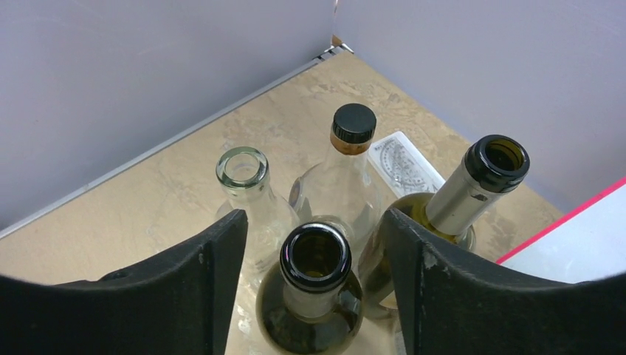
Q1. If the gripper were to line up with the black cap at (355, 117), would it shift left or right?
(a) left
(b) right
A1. b

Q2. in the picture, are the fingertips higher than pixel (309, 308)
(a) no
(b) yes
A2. b

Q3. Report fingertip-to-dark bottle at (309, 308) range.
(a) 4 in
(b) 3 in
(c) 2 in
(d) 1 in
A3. c

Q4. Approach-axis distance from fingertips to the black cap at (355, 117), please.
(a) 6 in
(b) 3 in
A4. b

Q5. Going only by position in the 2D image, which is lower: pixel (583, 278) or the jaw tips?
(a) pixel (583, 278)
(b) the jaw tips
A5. a

